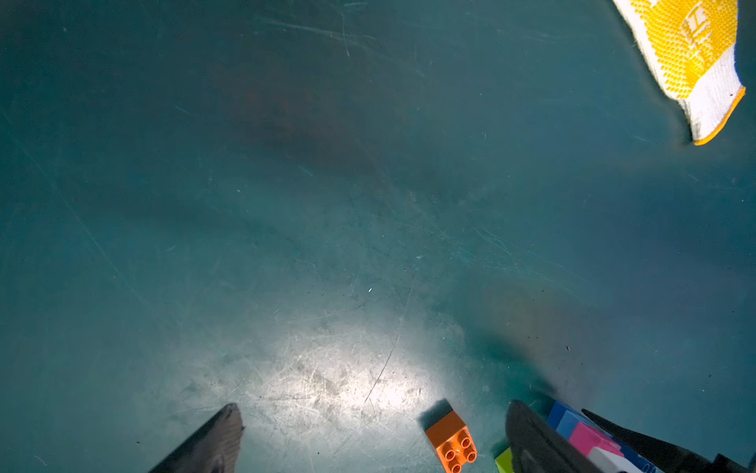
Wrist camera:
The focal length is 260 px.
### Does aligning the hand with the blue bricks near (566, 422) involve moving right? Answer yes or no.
Yes.

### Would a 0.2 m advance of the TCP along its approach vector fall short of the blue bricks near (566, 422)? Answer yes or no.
No.

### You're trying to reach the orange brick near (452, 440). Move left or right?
Right.

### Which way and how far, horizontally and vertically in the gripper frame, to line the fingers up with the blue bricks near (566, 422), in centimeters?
18.8 cm to the right, 16.9 cm down.

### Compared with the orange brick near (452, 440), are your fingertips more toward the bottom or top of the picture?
Top.

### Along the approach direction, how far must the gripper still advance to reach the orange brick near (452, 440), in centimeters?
6.6 cm.

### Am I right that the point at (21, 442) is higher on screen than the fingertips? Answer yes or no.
No.

